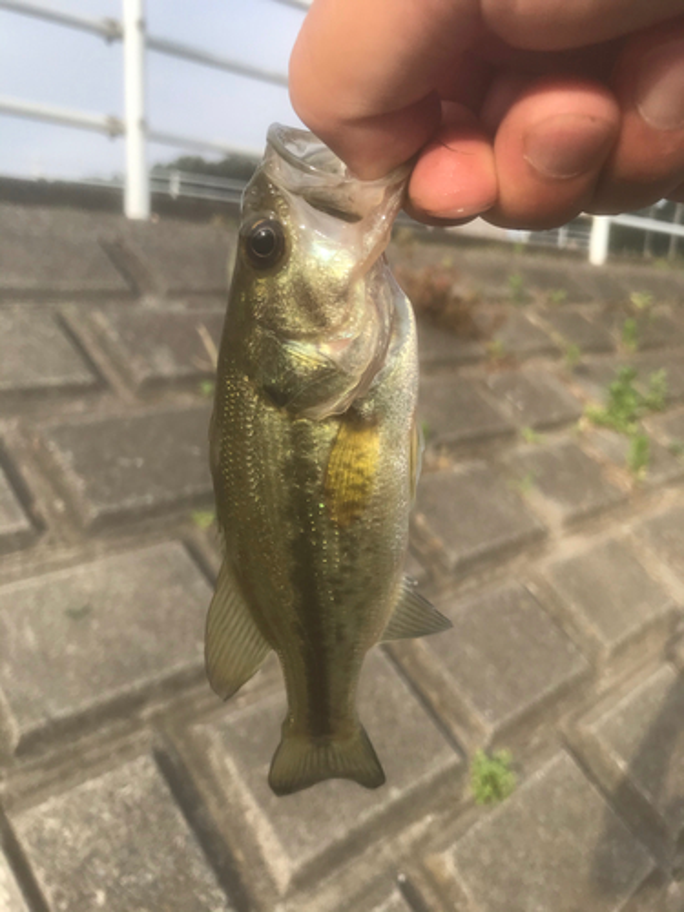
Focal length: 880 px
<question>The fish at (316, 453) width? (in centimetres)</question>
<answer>4.1 centimetres</answer>
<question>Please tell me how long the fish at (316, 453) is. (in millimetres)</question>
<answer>127 millimetres</answer>
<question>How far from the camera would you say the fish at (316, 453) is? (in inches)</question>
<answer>6.7 inches</answer>
